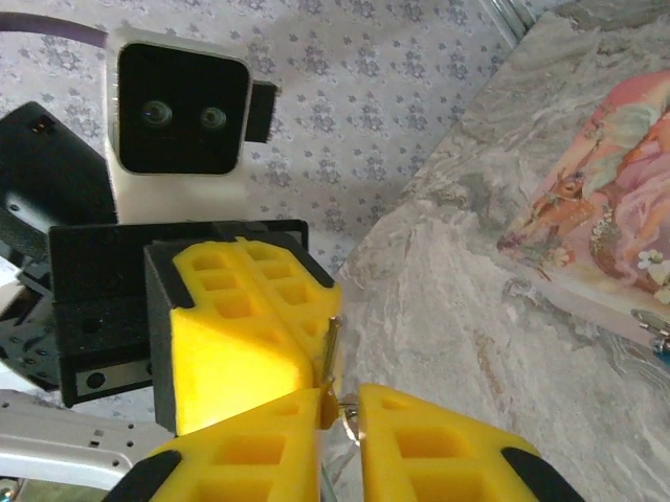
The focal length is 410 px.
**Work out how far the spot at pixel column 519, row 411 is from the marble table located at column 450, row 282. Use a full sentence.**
Going straight from the spot at pixel column 519, row 411 to the marble table located at column 450, row 282 covers 17.0 centimeters.

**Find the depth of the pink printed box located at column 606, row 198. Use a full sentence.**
From the viewpoint of this photo, the pink printed box located at column 606, row 198 is 27.3 centimeters away.

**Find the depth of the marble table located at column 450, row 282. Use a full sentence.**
From the look of it, the marble table located at column 450, row 282 is 46.4 centimeters from the camera.

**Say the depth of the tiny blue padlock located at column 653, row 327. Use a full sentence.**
Along the camera's viewing axis, the tiny blue padlock located at column 653, row 327 is 22.1 centimeters out.

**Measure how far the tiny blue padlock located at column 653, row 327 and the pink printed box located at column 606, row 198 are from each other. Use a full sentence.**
The Euclidean distance from the tiny blue padlock located at column 653, row 327 to the pink printed box located at column 606, row 198 measures 9.4 centimeters.

